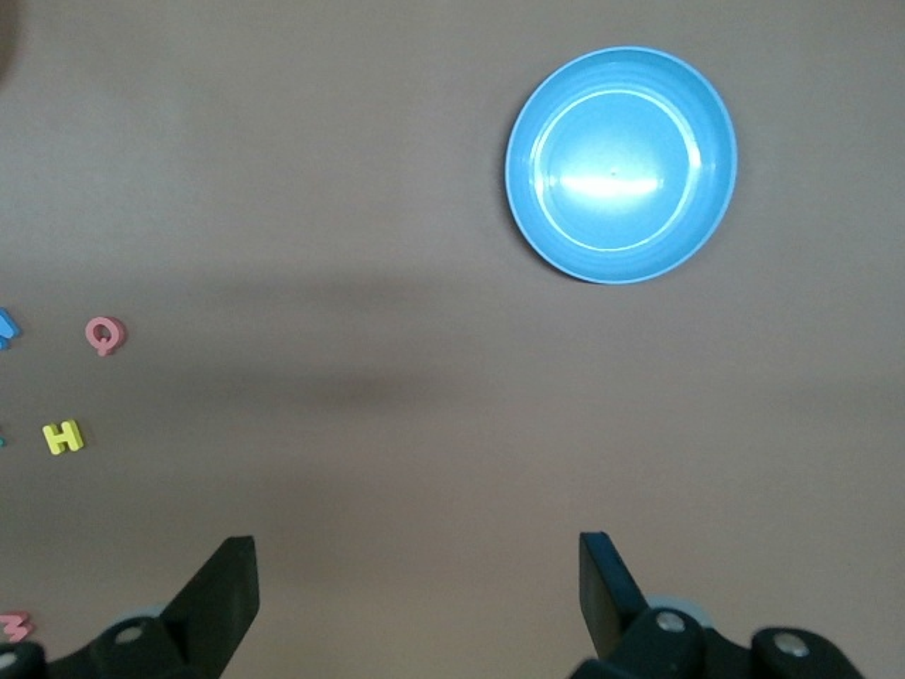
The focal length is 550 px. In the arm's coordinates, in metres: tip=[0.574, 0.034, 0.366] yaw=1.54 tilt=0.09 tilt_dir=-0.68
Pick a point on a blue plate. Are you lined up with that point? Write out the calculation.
Blue plate: pixel (624, 154)
Spot straight below the gripper: (460, 333)
Error right in the image: about 0.148 m
Error up in the image: about 0.162 m
Image right, in the arm's axes = (cos(yaw), sin(yaw)) = (cos(1.54), sin(1.54)) = (0.031, 1.000)
Image up, in the arm's axes = (-sin(yaw), cos(yaw)) = (-1.000, 0.031)
Move = error right * image right + error up * image up = 0.148 * (0.031, 1.000) + 0.162 * (-1.000, 0.031) = (-0.157, 0.153) m
New position = tip + move = (0.574, 0.034) + (-0.157, 0.153) = (0.417, 0.187) m
Distance to move = sqrt((-0.157)^2 + 0.153^2) = 0.219 m
Lined up (within 0.02 m)? 0.219 >= 0.02, so no
